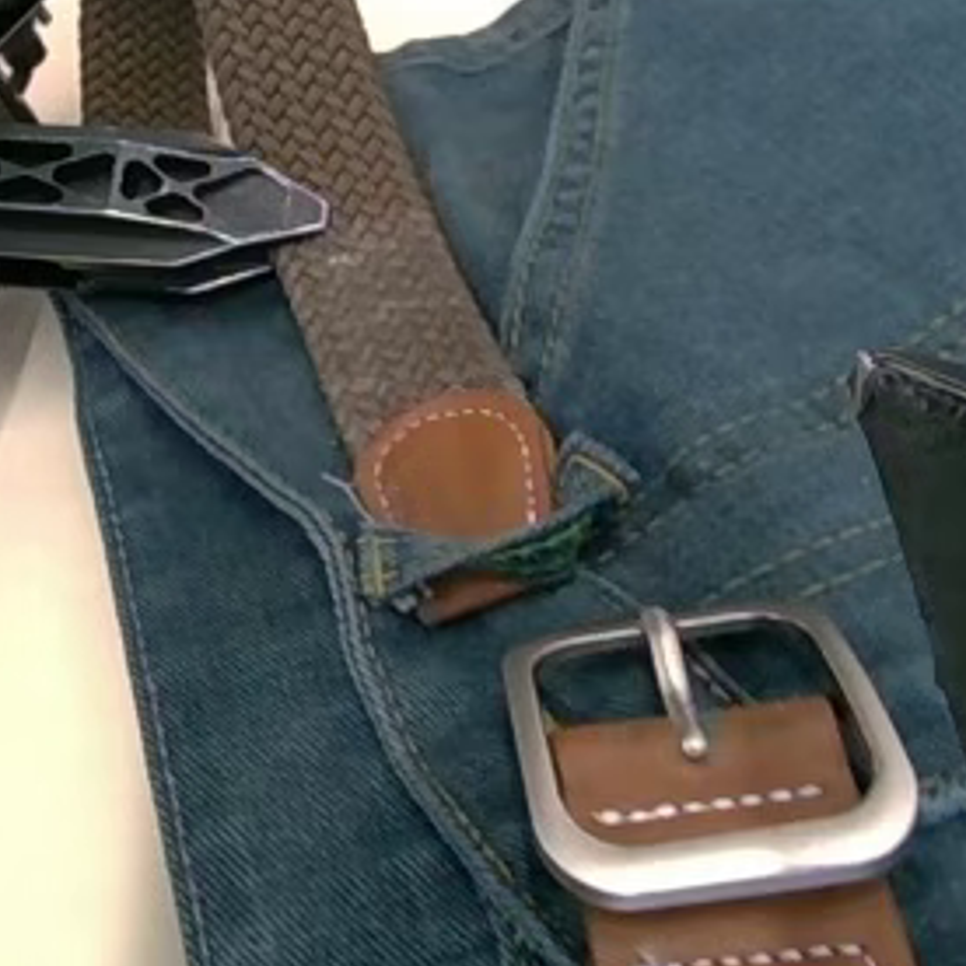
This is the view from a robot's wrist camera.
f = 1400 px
> Is the silver buckle too wide for fingers limited to a 0.02 m opening? Write 1 for yes and 0 for no.
1
> which direction does the silver buckle have to move sideways to be centered in the pic?
left
